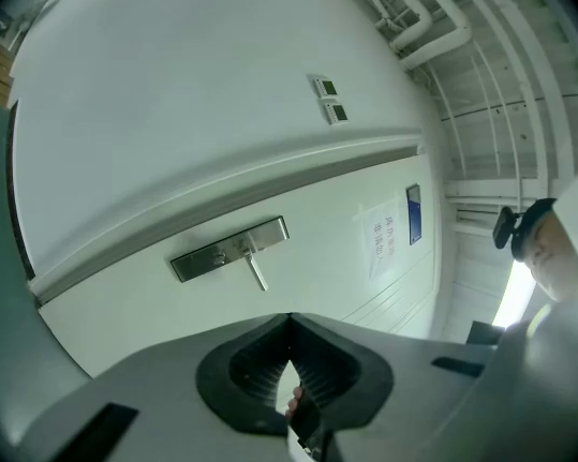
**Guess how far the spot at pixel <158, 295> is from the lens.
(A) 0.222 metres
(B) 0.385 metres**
(B)

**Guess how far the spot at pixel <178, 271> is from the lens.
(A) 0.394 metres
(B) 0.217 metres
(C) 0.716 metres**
(A)

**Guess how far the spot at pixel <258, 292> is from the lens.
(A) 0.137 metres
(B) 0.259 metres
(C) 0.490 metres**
(C)

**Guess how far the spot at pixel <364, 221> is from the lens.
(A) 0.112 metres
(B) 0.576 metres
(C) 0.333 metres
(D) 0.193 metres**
(B)

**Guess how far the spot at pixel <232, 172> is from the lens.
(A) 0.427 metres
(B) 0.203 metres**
(A)

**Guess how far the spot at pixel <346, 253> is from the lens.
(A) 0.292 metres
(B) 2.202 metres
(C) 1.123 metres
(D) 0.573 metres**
(D)

